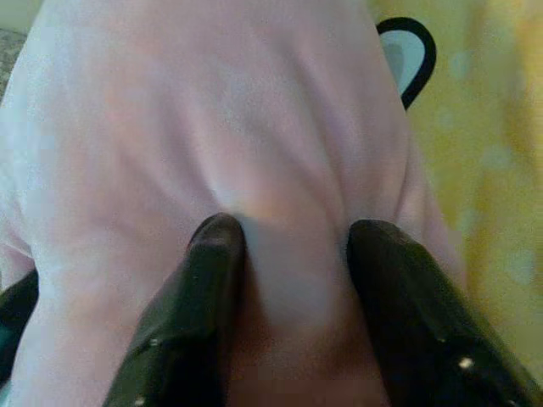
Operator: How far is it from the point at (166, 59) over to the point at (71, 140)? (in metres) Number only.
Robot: 0.040
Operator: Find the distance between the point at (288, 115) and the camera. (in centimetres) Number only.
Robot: 10.0
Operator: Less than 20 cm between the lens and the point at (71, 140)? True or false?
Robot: true
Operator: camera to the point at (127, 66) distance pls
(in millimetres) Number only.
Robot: 109
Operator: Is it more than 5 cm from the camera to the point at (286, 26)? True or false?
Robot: true
